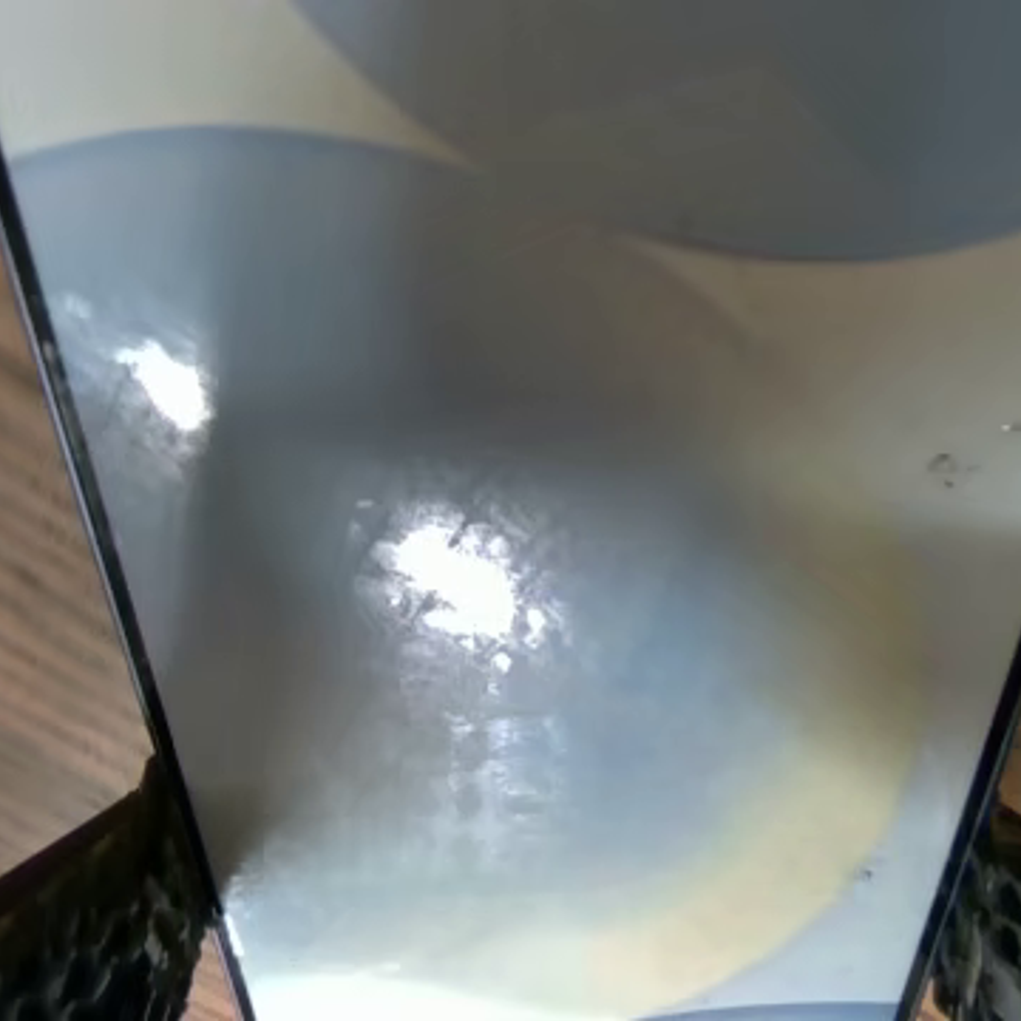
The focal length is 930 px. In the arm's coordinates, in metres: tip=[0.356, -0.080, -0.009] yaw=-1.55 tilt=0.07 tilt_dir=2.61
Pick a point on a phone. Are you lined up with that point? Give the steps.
Phone: pixel (591, 321)
Where the gripper would land: (574, 837)
Gap right in the image ~ 0.001 m
Gap up in the image ~ 0.055 m
Image right, in the arm's axes = (cos(yaw), sin(yaw)) = (cos(-1.55), sin(-1.55)) = (0.021, -1.000)
Image up, in the arm's axes = (-sin(yaw), cos(yaw)) = (1.000, 0.021)
Move = gap right * image right + gap up * image up = 0.001 * (0.021, -1.000) + 0.055 * (1.000, 0.021) = (0.055, 0.000) m
Target = tip + move = (0.356, -0.080) + (0.055, 0.000) = (0.411, -0.080) m
Distance to move = sqrt(0.055**2 + 0.000**2) = 0.055 m
Lined up (within 0.02 m)? 0.055 >= 0.02, so no
